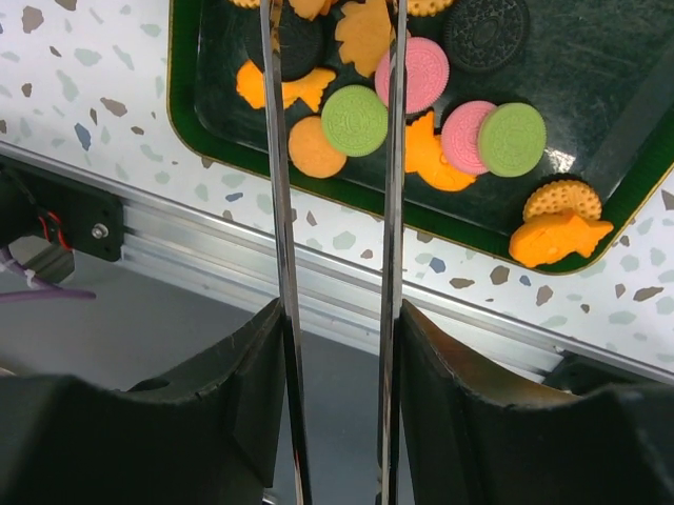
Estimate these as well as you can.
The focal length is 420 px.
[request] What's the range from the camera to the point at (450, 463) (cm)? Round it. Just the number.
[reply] 7
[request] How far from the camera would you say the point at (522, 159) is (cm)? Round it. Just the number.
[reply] 25
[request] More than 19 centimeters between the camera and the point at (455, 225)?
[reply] yes
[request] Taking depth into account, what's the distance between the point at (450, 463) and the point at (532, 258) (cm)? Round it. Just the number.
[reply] 24
